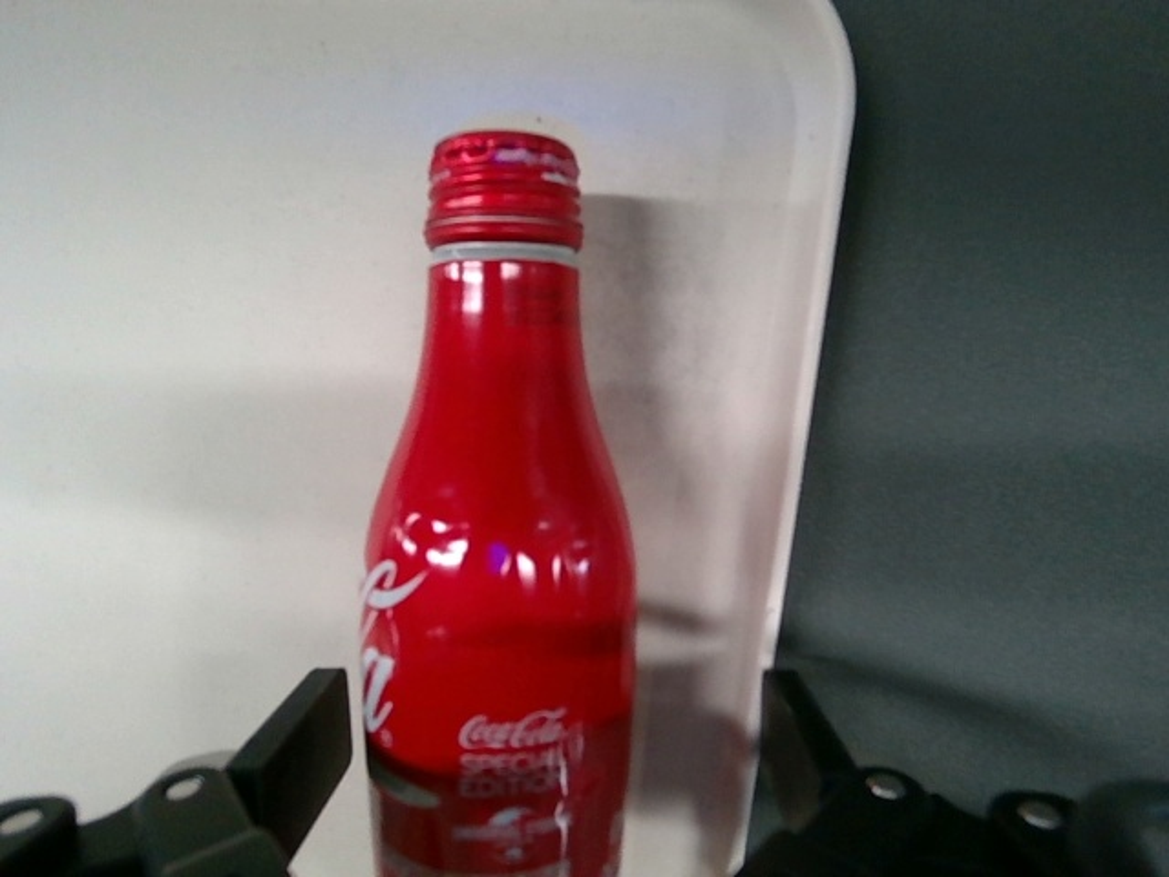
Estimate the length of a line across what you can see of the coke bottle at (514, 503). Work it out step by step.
Physical span ≈ 4.4 cm
Endpoints: (377, 503), (623, 503)
Apparent span = 623 - 377 = 246 px
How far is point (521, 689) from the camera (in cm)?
11.4
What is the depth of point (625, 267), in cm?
16.0
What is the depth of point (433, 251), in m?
0.123
